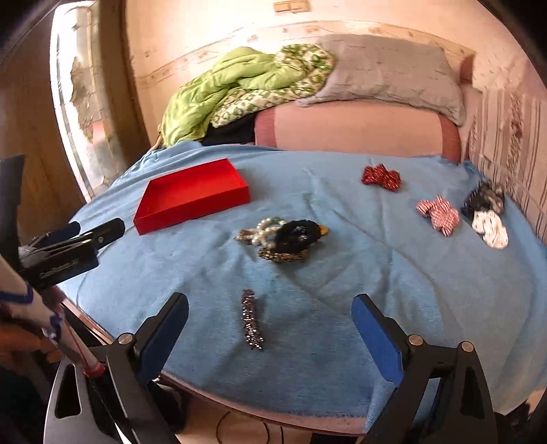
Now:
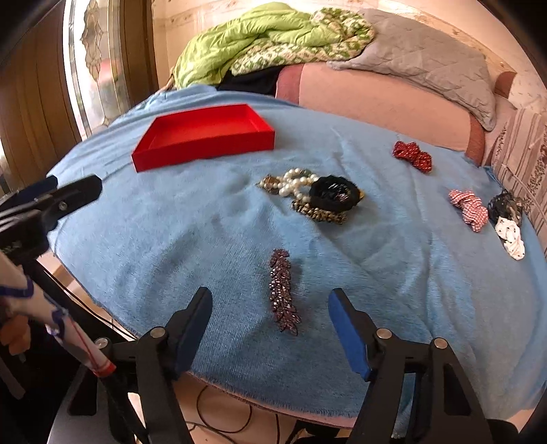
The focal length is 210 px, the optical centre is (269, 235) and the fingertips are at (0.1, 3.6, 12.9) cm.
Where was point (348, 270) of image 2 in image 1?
[302, 299]
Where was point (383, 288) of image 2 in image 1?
[333, 310]
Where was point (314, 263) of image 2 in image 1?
[275, 297]
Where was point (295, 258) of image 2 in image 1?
[261, 294]
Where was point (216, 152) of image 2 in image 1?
[202, 212]
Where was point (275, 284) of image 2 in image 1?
[245, 315]
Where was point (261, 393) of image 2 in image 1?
[242, 398]
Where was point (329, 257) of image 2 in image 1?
[285, 291]
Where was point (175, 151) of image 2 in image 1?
[169, 213]
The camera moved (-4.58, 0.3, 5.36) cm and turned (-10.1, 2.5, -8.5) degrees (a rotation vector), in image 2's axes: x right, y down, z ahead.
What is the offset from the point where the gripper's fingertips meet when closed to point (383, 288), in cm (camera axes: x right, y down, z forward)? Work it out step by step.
In image 1: (333, 310)
Lens distortion: too large to triangulate
Estimated depth ≈ 14.4 cm
Right of the camera ≈ 8.9 cm
Down from the camera ≈ 4.2 cm
From the fingertips = (right, down, depth) − fingertips = (8.9, 4.2, 14.4) − (0.1, 3.6, 12.9) = (8.8, 0.6, 1.5) cm
If I closed now, would that point be between the fingertips? no
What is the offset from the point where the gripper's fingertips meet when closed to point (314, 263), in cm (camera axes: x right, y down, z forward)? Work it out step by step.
In image 1: (275, 297)
Lens distortion: small
Corrected for the turn = (275, 297) rotated by (10.1, -2.5, 8.5) degrees = (260, 258)
Disparity in x = 260 − 314 = -54 px
Pixels from centre = 260 − 269 = -9 px
Depth = (focal length × move right − pixels from centre × move ahead) / disparity = (210 × (-4.58) − (-9) × 5.36) / (-54) = (-961.8 − (-48.24)) / (-54) = -913.56 / (-54) = 16.9 cm
Right of the camera = (x − centre x) × depth / focal length = (314 − 269) × 16.9 / 210 = 3.6 cm
Down from the camera = (y − centre y) × depth / focal length = (263 − 235) × 16.9 / 210 = 2.3 cm
From the fingertips = (right, down, depth) − fingertips = (3.6, 2.3, 16.9) − (0.1, 3.6, 12.9) = (3.5, -1.3, 4.0) cm
If I closed now, would that point be between the fingertips? no
